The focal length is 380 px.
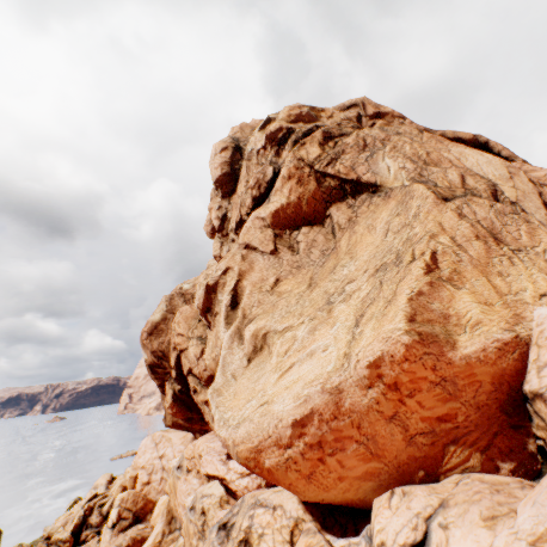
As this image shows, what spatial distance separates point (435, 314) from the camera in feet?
43.2

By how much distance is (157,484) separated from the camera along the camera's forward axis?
46.0 m

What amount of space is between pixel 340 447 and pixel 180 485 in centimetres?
2572

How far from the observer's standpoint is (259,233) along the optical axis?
20.8m

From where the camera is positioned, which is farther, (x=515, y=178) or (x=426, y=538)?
(x=515, y=178)

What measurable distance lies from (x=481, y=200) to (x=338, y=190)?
7.44 m

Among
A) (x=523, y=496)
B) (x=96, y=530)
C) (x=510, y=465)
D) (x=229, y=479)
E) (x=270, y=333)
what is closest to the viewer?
(x=523, y=496)

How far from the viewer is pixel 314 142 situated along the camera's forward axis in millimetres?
22664

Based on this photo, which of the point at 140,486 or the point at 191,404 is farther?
the point at 140,486

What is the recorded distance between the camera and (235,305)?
61.7 feet

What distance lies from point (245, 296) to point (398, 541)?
11.4m

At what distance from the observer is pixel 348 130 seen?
2462cm

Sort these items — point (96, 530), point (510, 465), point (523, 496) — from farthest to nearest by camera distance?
point (96, 530) → point (510, 465) → point (523, 496)

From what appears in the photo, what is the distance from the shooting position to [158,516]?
4057 centimetres

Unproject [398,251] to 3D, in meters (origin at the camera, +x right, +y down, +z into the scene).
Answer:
(5.40, -0.96, 16.01)

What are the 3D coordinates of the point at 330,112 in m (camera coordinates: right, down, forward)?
(4.02, -11.18, 26.50)

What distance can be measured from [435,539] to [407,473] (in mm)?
2987

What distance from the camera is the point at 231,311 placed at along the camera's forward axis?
1861 centimetres

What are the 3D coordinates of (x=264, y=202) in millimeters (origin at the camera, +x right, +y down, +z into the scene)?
(-449, -4233, 22934)

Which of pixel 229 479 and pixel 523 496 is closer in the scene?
pixel 523 496

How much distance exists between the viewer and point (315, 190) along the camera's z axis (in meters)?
21.0

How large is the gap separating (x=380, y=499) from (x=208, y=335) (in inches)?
477

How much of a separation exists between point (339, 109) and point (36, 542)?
58.8 meters
